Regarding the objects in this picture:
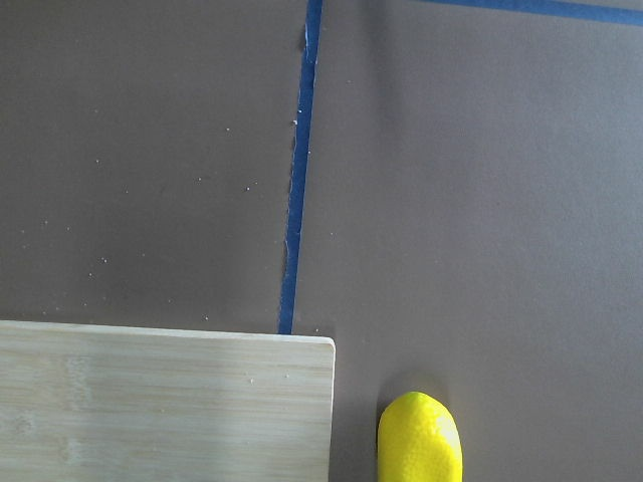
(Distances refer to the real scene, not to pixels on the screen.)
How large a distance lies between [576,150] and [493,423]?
204mm

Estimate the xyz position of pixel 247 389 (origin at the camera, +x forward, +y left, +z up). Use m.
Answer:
(0.316, 0.050, -0.102)

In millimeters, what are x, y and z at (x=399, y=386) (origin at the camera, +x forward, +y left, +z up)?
(331, -55, -105)

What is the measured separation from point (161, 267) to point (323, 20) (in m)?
0.205

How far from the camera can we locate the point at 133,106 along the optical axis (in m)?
0.319

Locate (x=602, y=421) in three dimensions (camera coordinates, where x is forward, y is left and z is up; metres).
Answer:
(0.336, -0.204, -0.133)

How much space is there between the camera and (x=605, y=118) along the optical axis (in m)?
0.326

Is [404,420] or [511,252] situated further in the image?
[511,252]

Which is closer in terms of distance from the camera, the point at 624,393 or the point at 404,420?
the point at 404,420

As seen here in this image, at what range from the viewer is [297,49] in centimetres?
31.9

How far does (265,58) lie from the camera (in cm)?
31.9

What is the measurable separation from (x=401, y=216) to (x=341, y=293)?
0.069 metres

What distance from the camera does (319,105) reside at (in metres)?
0.321

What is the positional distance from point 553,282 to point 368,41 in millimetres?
214

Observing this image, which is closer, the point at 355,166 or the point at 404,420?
the point at 404,420

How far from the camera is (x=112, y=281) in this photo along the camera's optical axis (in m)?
0.324

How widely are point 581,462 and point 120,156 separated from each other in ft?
1.300

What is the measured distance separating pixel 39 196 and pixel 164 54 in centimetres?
13.1

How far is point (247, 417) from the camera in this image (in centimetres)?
31.6

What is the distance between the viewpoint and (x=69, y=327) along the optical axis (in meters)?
0.313

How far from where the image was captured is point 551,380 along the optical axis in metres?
0.333
